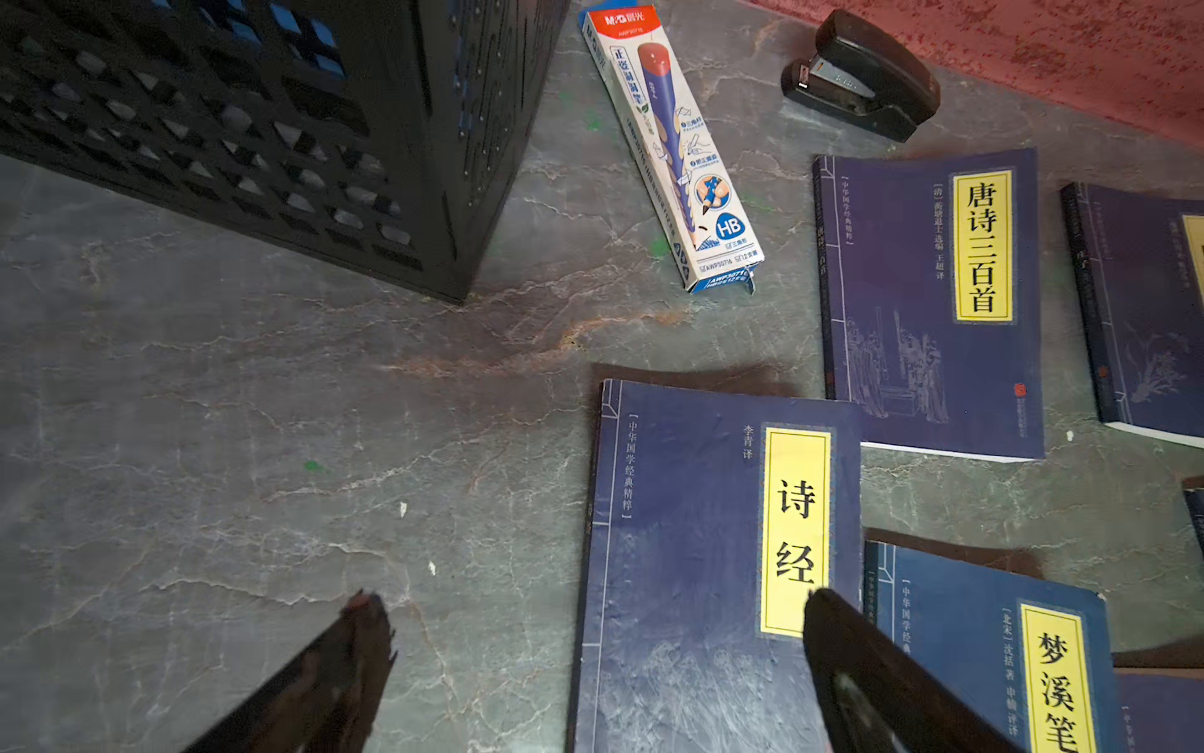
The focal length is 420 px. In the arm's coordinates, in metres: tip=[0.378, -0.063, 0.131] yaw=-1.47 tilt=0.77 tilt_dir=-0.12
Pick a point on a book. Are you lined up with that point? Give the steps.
Book: pixel (925, 228)
Where the gripper would land if lowered vertically: (548, 552)
Offset right in the picture ≈ 0.245 m
Offset up in the picture ≈ 0.184 m
Picture right, in the arm's axes = (cos(yaw), sin(yaw)) = (cos(-1.47), sin(-1.47)) = (0.101, -0.995)
Picture up, in the arm's axes = (-sin(yaw), cos(yaw)) = (0.995, 0.101)
Move = offset right × picture right + offset up × picture up = 0.245 × (0.101, -0.995) + 0.184 × (0.995, 0.101) = (0.208, -0.225) m
New position = tip + move = (0.378, -0.063) + (0.208, -0.225) = (0.586, -0.288) m
Length of the move = √(0.208² + (-0.225)²) = 0.306 m
Lined up (within 0.02 m)? 0.306 ≥ 0.02, so no
